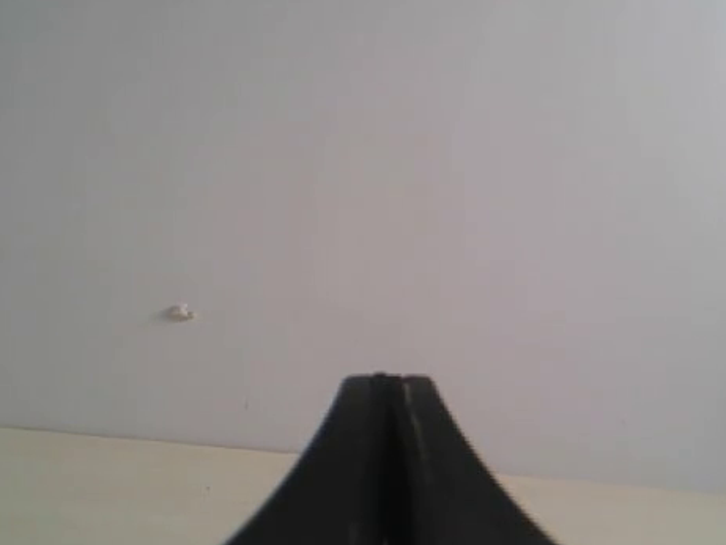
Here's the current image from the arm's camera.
Say how much deeper the point at x=345, y=342 sits than the point at x=131, y=87. (in millimeters) 141 mm
Is the bare wall at pixel x=515, y=118 nearer than 500 mm to the camera or not? Yes or no? No
Checking: how far is the point at x=646, y=493 from the bare wall at pixel x=515, y=118, in millimeters? 499 mm
please estimate depth for the point at x=208, y=410
(in millimeters) 736 mm
What's the length of the vector from the point at x=704, y=375 to the point at x=638, y=252, in millimeters? 197 mm
How far back from the lens is the point at x=35, y=462, in millimeters? 655 mm
